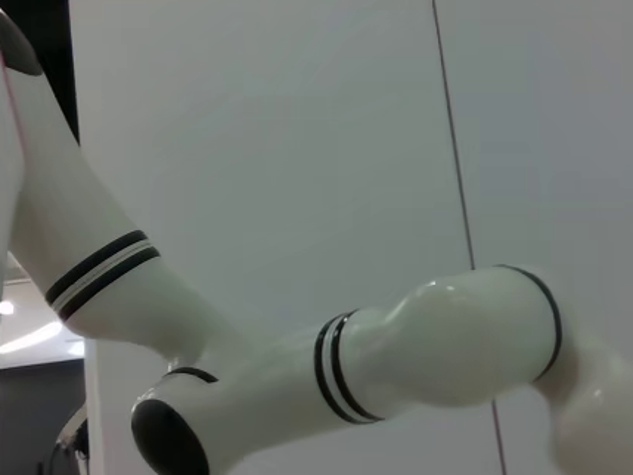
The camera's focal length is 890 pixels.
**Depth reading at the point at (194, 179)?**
Roughly 37.0 inches.

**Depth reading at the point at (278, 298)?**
Roughly 35.8 inches.

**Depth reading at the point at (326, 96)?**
Roughly 37.7 inches.

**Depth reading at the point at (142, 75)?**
Roughly 38.0 inches.

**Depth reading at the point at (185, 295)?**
Roughly 21.4 inches.

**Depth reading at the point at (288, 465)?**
Roughly 34.2 inches.

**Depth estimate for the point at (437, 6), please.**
Roughly 38.5 inches.

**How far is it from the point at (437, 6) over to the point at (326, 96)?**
Roughly 6.2 inches.

